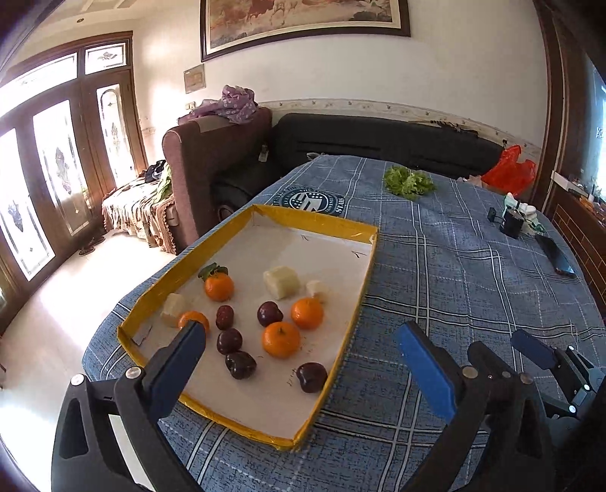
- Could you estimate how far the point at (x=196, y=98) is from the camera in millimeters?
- 1842 mm
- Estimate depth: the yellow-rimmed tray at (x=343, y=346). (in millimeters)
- 187 mm
